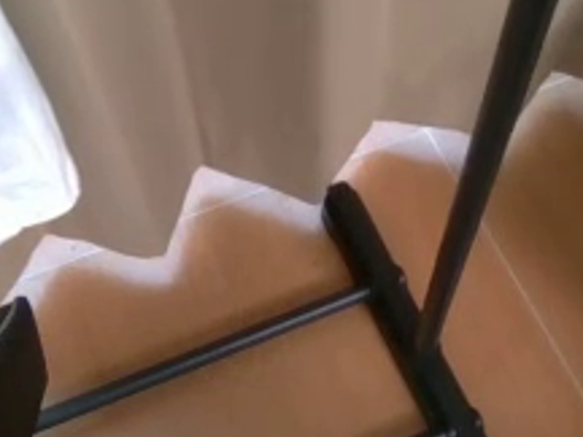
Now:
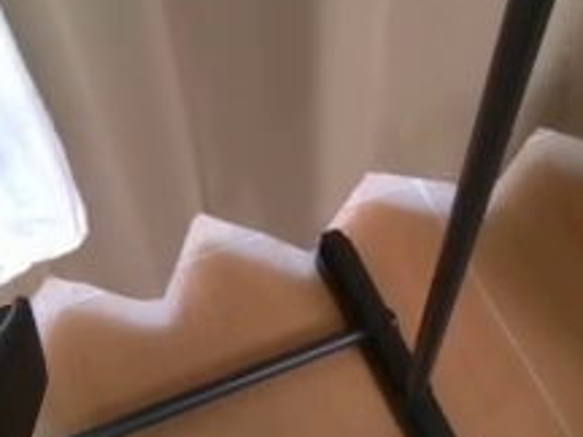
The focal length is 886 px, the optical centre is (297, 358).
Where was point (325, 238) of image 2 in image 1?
[331, 191]
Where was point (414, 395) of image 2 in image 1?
[422, 354]
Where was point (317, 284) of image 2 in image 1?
[323, 239]
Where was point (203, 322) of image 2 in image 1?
[206, 278]
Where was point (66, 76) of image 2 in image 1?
[54, 27]
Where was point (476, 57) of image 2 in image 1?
[490, 0]
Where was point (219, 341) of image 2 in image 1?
[223, 299]
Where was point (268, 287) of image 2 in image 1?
[273, 241]
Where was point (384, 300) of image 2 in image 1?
[392, 256]
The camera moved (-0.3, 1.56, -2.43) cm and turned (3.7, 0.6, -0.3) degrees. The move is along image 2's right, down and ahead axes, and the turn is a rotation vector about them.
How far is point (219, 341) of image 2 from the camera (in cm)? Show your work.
Match in image 1: (223, 299)
Lens distortion: small
With the camera's turn undone = (223, 299) rotated by (-3.7, -0.6, 0.3) degrees = (214, 356)
Parallax in y = 356 - 341 = 15 px
Pixels from centre = 356 - 358 = -2 px
Depth = (focal length * move down - pixels from centre * move ahead) / parallax = (886 * 1.56 - (-2) * (-2.43)) / 15 = (1382.16 - 4.86) / 15 = 1377.3 / 15 = 91.8 cm
